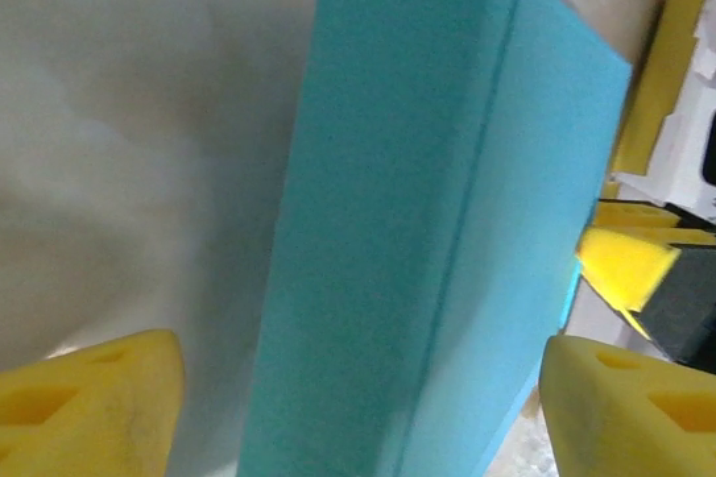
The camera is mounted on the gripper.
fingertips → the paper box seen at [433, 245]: 0.032 m
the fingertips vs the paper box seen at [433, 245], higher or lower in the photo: lower
